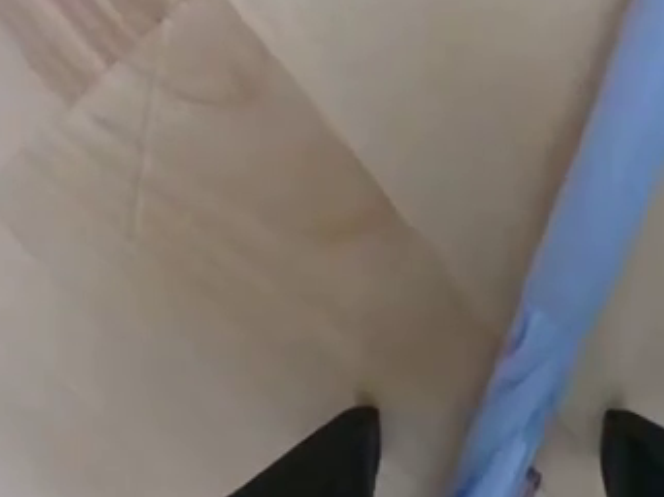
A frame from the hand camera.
How much should the end effector move right or left, up or down, and forward or back to get to the pale grey-blue pen at <584, 275>? Measure in centimetres. A rough figure will do.
To land the fingertips on the pale grey-blue pen at <584, 275>, translate the gripper 1 centimeter to the right, 3 centimeters up and 1 centimeter back.

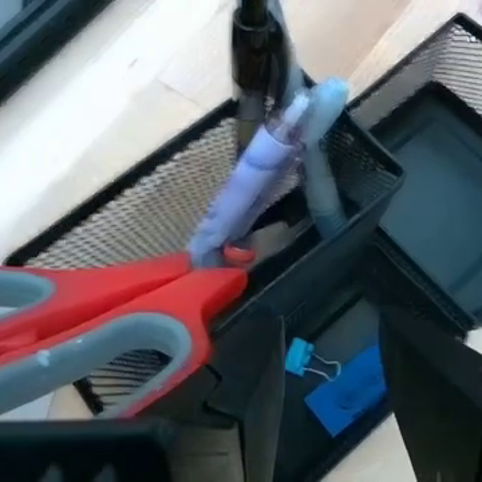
How much should the end effector move right or left, up or down, and forward or back to get to the clip at <297, 356>? Measure in centimetres. A rough figure will do.
To land the fingertips on the clip at <297, 356>, translate the gripper 1 centimeter to the left, 6 centimeters down and 7 centimeters forward.

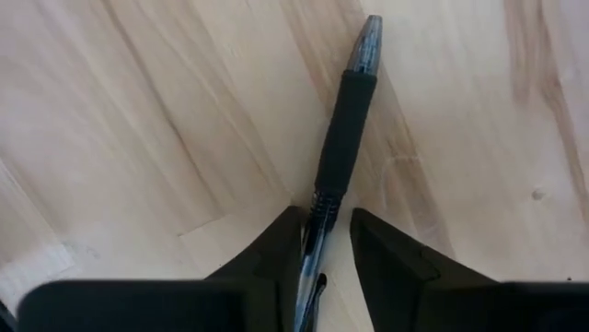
How much should the end effector move right or left, up or down, and forward or back to get to the black pen at <342, 130>? Measure in centimetres. A rough figure will do.
To land the fingertips on the black pen at <342, 130>, translate the gripper 0 centimeters to the right, 4 centimeters up and 3 centimeters back.

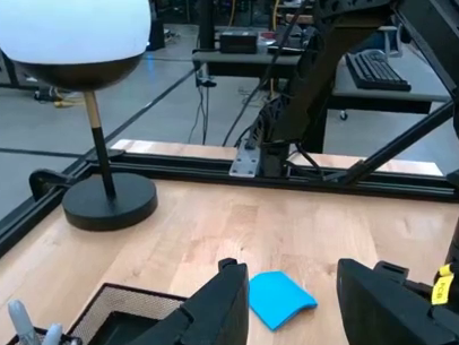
How much should the end effector move right or left, up or down, and forward or back to get to the organizer at <34, 329>? Measure in centimetres. A rough figure will do.
To land the fingertips on the organizer at <34, 329>, translate the gripper 19 centimeters to the left, 14 centimeters down and 14 centimeters forward.

